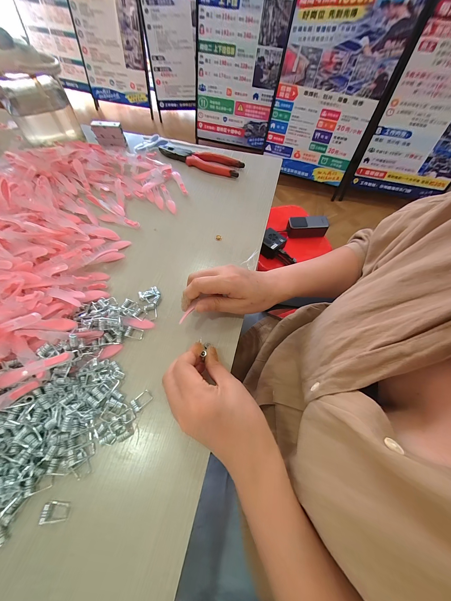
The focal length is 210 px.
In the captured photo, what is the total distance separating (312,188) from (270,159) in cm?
120.0

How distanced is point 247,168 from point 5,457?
0.543 meters

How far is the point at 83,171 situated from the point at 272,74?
163.7 centimetres

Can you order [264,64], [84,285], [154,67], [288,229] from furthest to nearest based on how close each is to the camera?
[154,67] > [264,64] > [288,229] > [84,285]

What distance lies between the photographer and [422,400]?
0.530 feet

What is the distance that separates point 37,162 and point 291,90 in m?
1.417

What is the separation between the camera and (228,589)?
0.279 m

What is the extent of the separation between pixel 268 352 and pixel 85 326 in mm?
287

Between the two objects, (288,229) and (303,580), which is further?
(288,229)

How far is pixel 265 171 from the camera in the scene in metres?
0.436

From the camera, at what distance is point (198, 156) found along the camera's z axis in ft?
1.395

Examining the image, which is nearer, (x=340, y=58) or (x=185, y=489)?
(x=185, y=489)

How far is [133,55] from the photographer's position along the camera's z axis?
66.19 inches

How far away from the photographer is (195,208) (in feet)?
1.252

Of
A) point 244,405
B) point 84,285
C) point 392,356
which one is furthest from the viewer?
point 84,285

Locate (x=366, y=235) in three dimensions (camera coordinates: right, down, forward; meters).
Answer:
(0.222, -0.102, 0.333)

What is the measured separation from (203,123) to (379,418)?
79.15 inches

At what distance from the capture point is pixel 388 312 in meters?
0.188

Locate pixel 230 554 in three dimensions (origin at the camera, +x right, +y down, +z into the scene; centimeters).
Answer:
(0.6, 34.6, 28.8)

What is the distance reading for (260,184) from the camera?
0.415 metres

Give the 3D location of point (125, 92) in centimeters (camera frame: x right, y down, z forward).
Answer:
(-90.5, -187.3, 190.1)

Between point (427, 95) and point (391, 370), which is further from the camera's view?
point (427, 95)

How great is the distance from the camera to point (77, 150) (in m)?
0.412
